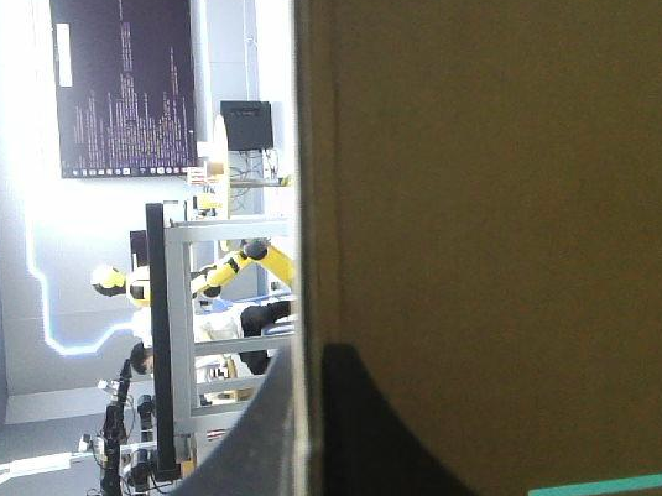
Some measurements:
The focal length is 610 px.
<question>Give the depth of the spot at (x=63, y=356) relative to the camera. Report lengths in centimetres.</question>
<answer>I'd estimate 495.8 centimetres.</answer>
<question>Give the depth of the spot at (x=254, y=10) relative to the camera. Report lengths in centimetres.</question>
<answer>I'd estimate 501.0 centimetres.</answer>
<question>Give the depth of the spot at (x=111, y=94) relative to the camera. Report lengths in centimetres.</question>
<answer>I'd estimate 481.2 centimetres.</answer>
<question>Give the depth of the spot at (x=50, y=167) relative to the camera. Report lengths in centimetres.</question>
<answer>I'd estimate 477.4 centimetres.</answer>
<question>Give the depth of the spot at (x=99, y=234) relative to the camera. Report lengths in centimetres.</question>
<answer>I'd estimate 491.1 centimetres.</answer>
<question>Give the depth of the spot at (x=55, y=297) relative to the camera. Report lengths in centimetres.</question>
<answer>I'd estimate 489.0 centimetres.</answer>
